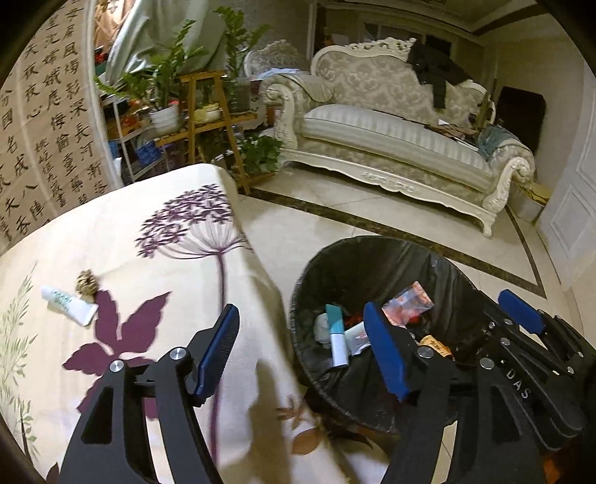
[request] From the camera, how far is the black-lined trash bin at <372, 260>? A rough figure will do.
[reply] 34 cm.
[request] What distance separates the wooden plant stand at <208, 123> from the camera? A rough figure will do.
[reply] 94 cm.
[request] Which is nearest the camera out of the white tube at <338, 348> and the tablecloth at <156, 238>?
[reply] The tablecloth.
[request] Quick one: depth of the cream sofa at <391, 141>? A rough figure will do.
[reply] 114 cm.
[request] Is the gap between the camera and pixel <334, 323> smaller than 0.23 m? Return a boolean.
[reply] False
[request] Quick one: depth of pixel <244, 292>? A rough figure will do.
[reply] 16 cm.
